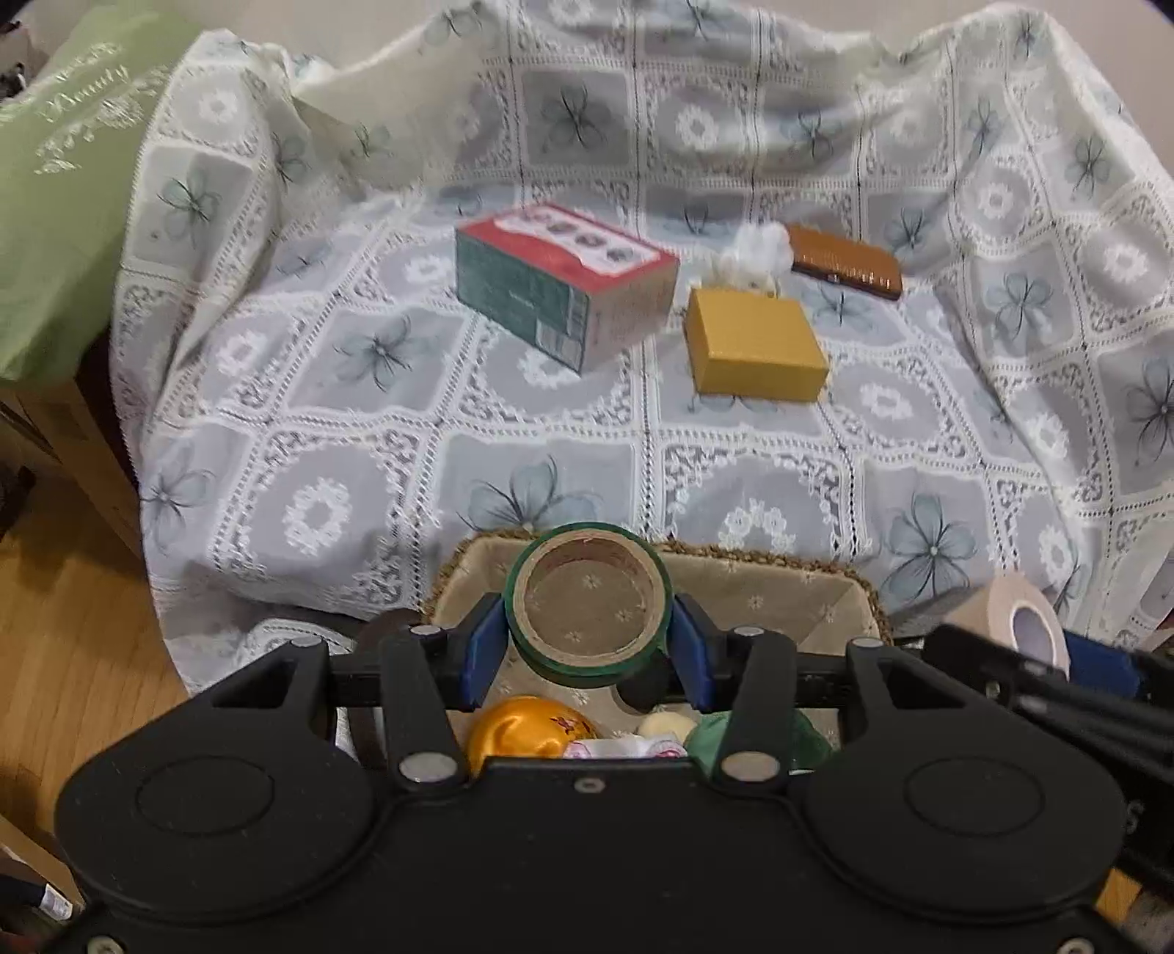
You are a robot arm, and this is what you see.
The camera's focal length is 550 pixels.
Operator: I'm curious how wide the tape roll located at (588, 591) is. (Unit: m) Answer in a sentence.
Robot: My estimate is 0.045 metres.
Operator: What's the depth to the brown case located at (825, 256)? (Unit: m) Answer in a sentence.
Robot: It's 0.489 metres away.
